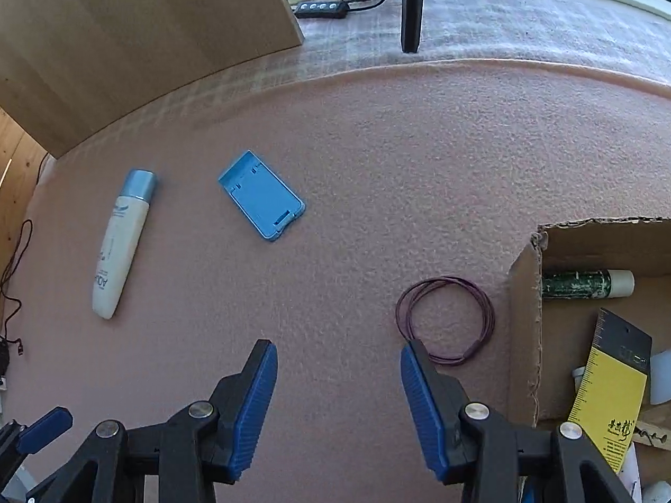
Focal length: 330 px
From this photo, how wide is the stand at (262,202)? Give it in cm. Use a full sentence.

A grasp on the stand at (262,202) requires a jaw opening of about 3.6 cm.

Tell me which of the bottle at (120,242) and the cardboard box at (526,298) is more distant from the lens. Use a full sentence.

Of the pair the bottle at (120,242) and the cardboard box at (526,298), the one farther out is the bottle.

Measure the green tube at (587,284) to the bottle at (120,242), straight line. Give it in cm. Use a full sentence.

A straight line from the green tube at (587,284) to the bottle at (120,242) would be 34.2 cm long.

